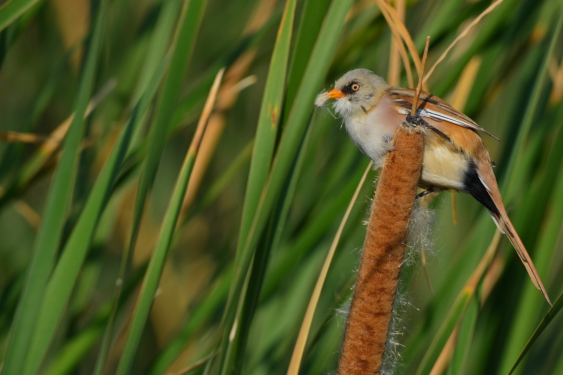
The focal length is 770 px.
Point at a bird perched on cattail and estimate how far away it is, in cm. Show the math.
Location: (439, 150)
Opposite edges: (342, 77), (548, 299)
Apparent size = √((548 - 342)² + (299 - 77)²) = 303 px
Physical size ≈ 16.2 cm
Depth = focal length · physical size / apparent size = 770 · 16.2 / 303 = 41.2 cm
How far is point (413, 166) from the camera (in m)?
0.333
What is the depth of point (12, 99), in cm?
60.1
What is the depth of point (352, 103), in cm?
43.6
